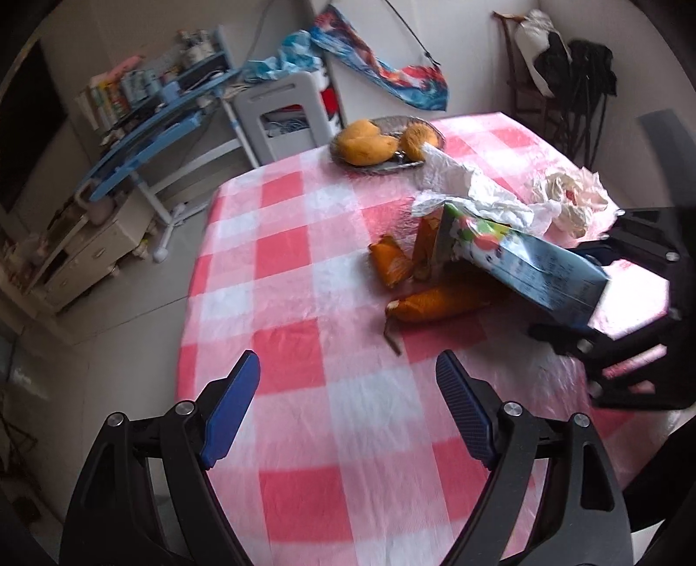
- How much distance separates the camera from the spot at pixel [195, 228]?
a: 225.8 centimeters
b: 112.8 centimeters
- b
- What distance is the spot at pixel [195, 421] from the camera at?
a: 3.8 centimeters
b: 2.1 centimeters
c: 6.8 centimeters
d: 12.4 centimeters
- c
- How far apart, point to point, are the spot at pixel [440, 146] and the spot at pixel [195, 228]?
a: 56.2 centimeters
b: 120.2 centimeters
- b
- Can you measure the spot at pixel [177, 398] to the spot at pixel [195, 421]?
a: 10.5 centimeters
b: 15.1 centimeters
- b
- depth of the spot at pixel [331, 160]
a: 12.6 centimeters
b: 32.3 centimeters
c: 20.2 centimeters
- b
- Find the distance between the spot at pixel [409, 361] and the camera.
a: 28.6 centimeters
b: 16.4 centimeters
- b
